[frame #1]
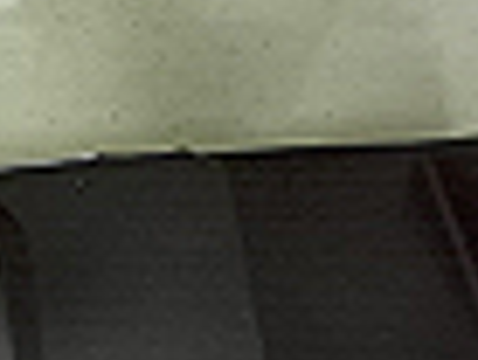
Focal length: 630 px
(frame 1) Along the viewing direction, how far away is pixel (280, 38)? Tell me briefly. 76.2cm, roughly.
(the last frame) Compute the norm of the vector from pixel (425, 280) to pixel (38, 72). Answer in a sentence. They're about 42.1cm apart.
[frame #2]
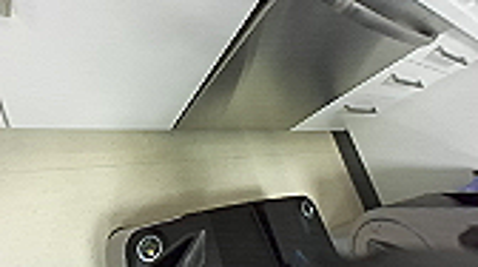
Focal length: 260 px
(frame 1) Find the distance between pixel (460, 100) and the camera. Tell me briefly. Roughly 84.6cm.
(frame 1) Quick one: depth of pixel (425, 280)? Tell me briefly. 45.1cm or so.
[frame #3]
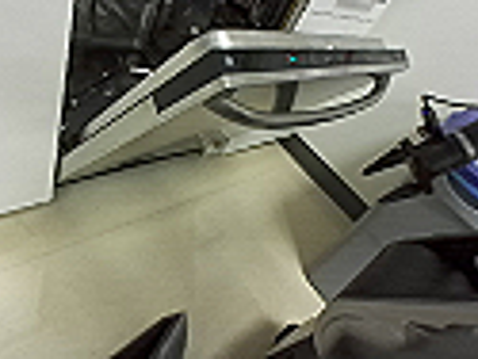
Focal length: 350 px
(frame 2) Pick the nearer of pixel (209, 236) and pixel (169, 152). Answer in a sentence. Pixel (209, 236) is closer.
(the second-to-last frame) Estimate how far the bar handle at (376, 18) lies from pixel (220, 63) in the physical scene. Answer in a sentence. It's about 36.8cm.
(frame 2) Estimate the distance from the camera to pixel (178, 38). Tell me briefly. Maybe 56.8cm.
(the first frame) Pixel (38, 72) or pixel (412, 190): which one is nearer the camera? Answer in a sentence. Pixel (412, 190) is nearer the lens.
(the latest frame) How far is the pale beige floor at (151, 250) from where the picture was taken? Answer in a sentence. It's 106.1cm away.
